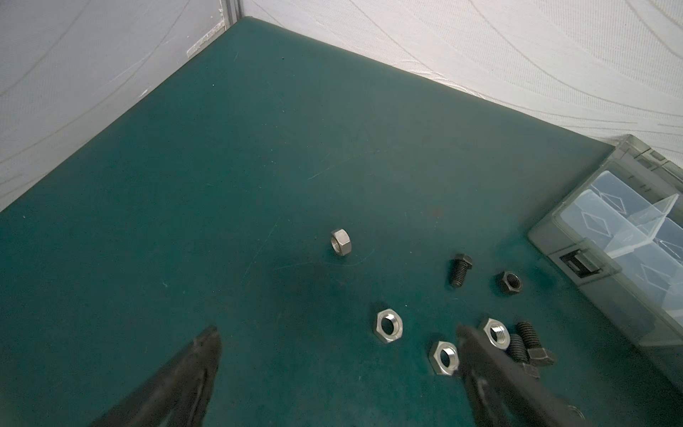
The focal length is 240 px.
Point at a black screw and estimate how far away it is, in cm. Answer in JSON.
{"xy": [461, 261], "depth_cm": 25.5}
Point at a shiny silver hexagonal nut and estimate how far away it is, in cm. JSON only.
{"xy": [390, 315], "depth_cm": 21.8}
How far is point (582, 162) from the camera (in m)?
0.40
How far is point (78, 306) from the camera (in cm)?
19.0
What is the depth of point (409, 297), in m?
0.24
